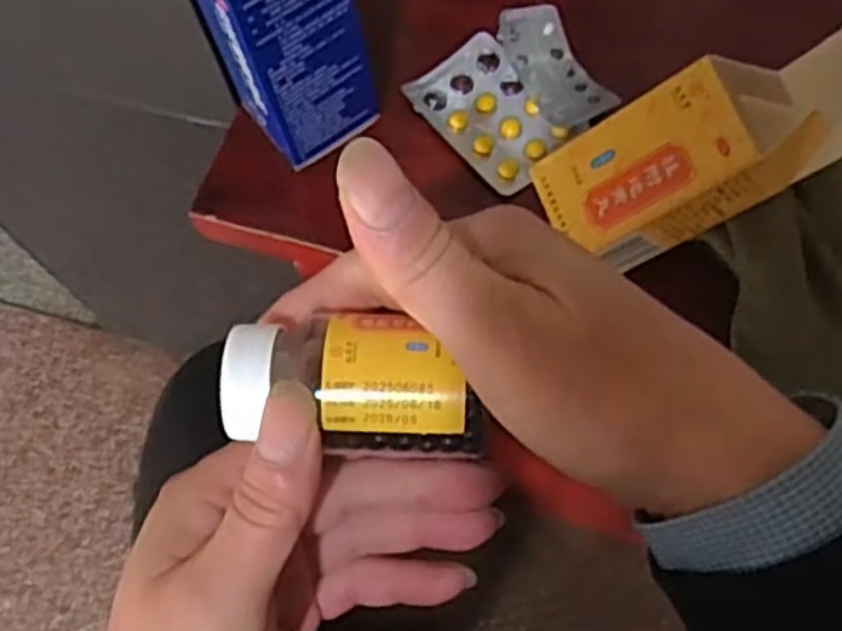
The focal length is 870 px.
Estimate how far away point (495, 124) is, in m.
0.409
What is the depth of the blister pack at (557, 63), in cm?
42.8
